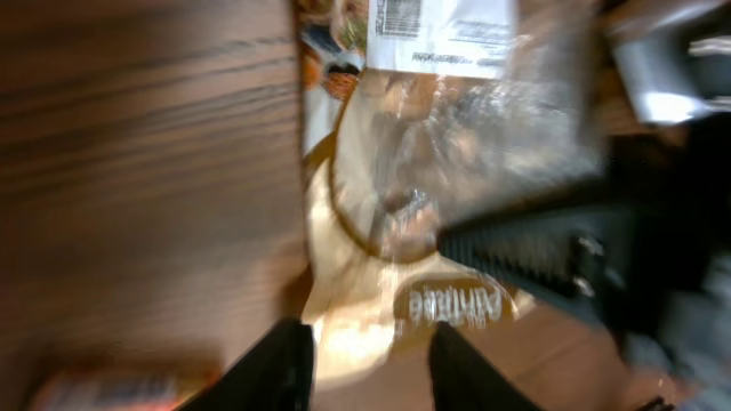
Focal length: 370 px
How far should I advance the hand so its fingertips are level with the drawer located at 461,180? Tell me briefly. This photo doesn't show any drawer.
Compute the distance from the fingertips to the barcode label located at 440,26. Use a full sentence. The barcode label located at 440,26 lies roughly 14.0cm from the fingertips.
